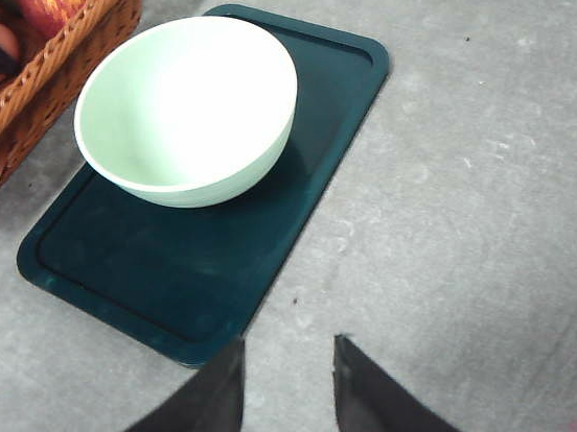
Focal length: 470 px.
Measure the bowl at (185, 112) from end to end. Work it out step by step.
Physical size ~ 12.7 cm
Opposite edges: (75, 112), (294, 112)
Size in the image = 294 - 75 = 219 px
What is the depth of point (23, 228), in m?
0.327
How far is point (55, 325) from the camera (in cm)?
29.2
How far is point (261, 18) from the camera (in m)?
0.386
